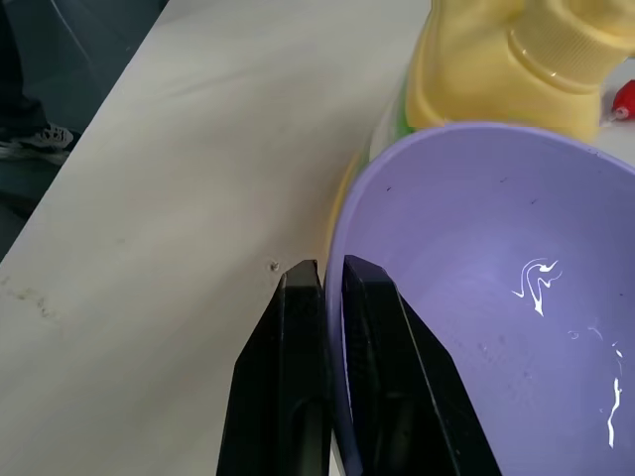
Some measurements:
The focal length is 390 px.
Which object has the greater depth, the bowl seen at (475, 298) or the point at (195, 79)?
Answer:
point at (195, 79)
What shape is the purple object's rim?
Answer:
The purple object's rim is curved and looks round.
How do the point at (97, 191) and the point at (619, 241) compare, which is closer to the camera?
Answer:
point at (619, 241)
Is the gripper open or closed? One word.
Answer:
Closed
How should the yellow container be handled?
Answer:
Grip its sides and keep it upright.
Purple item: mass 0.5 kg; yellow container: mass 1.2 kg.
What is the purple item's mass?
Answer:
0.5 kg
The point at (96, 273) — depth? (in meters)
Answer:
0.214
